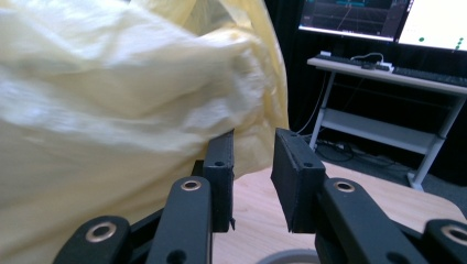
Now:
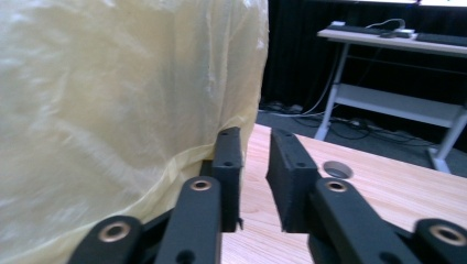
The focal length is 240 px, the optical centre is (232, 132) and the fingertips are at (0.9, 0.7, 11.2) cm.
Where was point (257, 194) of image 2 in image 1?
[246, 195]
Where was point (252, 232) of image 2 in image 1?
[243, 234]
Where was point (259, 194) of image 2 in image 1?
[248, 195]
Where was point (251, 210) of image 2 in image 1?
[242, 209]
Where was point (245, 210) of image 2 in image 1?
[236, 210]
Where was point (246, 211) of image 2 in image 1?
[237, 211]
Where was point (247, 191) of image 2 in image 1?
[238, 194]
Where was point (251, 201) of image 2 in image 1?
[242, 203]
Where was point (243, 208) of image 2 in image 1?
[235, 208]
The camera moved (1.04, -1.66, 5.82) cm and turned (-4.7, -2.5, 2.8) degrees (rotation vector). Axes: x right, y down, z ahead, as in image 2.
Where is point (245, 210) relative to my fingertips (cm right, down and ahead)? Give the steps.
Same point in image 1: (236, 210)
Lens distortion: small
Corrected for the turn = (236, 210) rotated by (4.7, 2.5, -2.8) degrees = (250, 188)
Parallax in y = 188 − 210 = -22 px
Pixels from centre = 188 − 132 = 56 px
Depth = (focal length × move down − pixels from centre × move ahead) ÷ parallax = (240 × (-1.66) − 56 × 5.82) ÷ (-22) = (-398.4 − 325.92) ÷ (-22) = -724.32 ÷ (-22) = 32.9 cm
Right of the camera = (x − centre x) × depth ÷ focal length = (245 − 232) × 32.9 ÷ 240 = 1.8 cm
Down from the camera = (y − centre y) × depth ÷ focal length = (210 − 132) × 32.9 ÷ 240 = 10.7 cm
From the fingertips = (right, down, depth) − fingertips = (1.8, 10.7, 32.9) − (0.9, 0.7, 11.2) = (0.9, 10.0, 21.7) cm
Would closing now pinch that exact spot? no
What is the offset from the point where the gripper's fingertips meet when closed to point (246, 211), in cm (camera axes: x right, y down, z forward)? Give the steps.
Same point in image 1: (237, 211)
Lens distortion: small
Corrected for the turn = (237, 211) rotated by (4.7, 2.5, -2.8) degrees = (251, 189)
Parallax in y = 189 − 211 = -22 px
Pixels from centre = 189 − 132 = 57 px
Depth = (focal length × move down − pixels from centre × move ahead) ÷ parallax = (240 × (-1.66) − 57 × 5.82) ÷ (-22) = (-398.4 − 331.74) ÷ (-22) = -730.14 ÷ (-22) = 33.2 cm
Right of the camera ≈ 1.8 cm
Down from the camera ≈ 11.1 cm
From the fingertips = (right, down, depth) − fingertips = (1.8, 11.1, 33.2) − (0.9, 0.7, 11.2) = (0.9, 10.4, 22.0) cm
Would closing now pinch that exact spot? no
